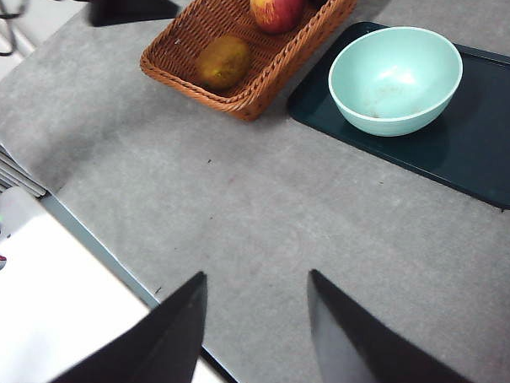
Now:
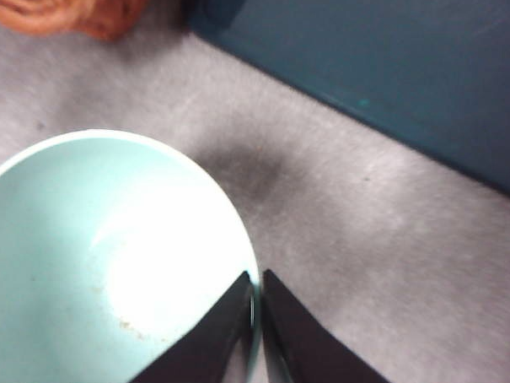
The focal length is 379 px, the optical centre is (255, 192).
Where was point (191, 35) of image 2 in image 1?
[291, 118]
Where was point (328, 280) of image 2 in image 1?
[359, 230]
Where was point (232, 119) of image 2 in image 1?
[311, 156]
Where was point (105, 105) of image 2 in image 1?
[244, 151]
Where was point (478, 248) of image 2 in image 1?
[440, 214]
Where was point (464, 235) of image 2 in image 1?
[433, 208]
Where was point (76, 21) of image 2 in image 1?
[245, 107]
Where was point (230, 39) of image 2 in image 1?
[311, 119]
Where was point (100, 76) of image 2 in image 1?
[242, 137]
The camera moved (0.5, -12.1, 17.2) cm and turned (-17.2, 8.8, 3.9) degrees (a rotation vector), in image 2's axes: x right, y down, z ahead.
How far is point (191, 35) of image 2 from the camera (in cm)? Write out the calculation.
Match in image 1: (291, 118)
Lens distortion: small
Without the rotation = (291, 118) rotated by (17.2, -8.8, -3.9) degrees = (223, -12)
Parallax in y = -12 - 35 = -47 px
Pixels from centre = -12 - 192 = -204 px
Depth = (focal length * move down - pixels from centre * move ahead) / parallax = (379 * (-12.1) - (-204) * 17.2) / (-47) = (-4585.9 - (-3508.8)) / (-47) = -1077.1 / (-47) = 22.9 cm
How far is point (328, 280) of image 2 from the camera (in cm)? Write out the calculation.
Match in image 1: (359, 230)
Lens distortion: small
Without the rotation = (359, 230) rotated by (17.2, -8.8, -3.9) degrees = (298, 110)
Parallax in y = 110 - 280 = -170 px
Pixels from centre = 110 - 192 = -82 px
Depth = (focal length * move down - pixels from centre * move ahead) / parallax = (379 * (-12.1) - (-82) * 17.2) / (-170) = (-4585.9 - (-1410.4)) / (-170) = -3175.5 / (-170) = 18.7 cm
